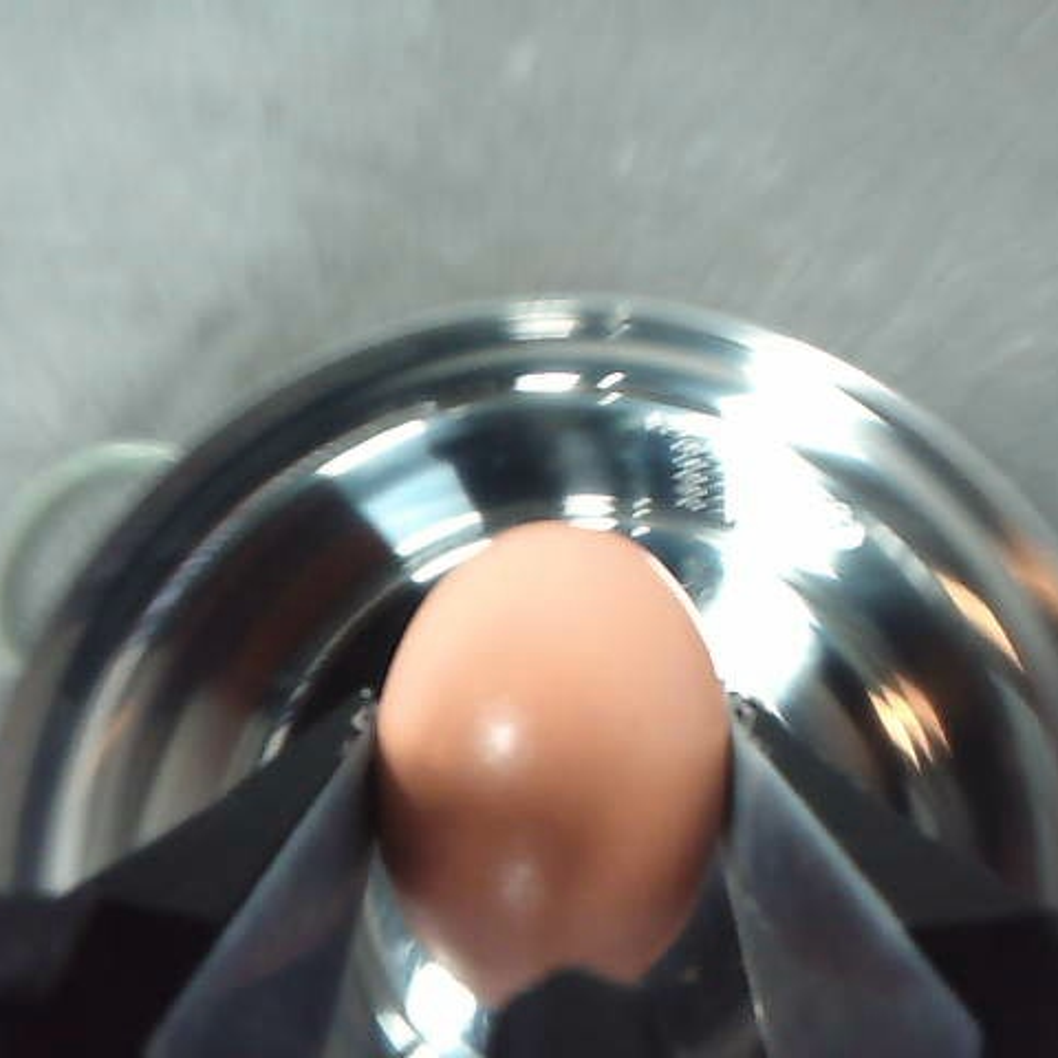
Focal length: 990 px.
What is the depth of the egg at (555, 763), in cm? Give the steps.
Physical size ~ 4.0 cm
Edge pixels: (378, 763), (728, 763)
Size in pixels = 728 - 378 = 350 px
Distance from the camera = focal length * physical size / size in pixels = 990 * 4.0 / 350 = 11.3 cm
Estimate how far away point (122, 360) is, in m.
0.423
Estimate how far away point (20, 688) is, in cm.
22.3
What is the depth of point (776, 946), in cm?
10.3
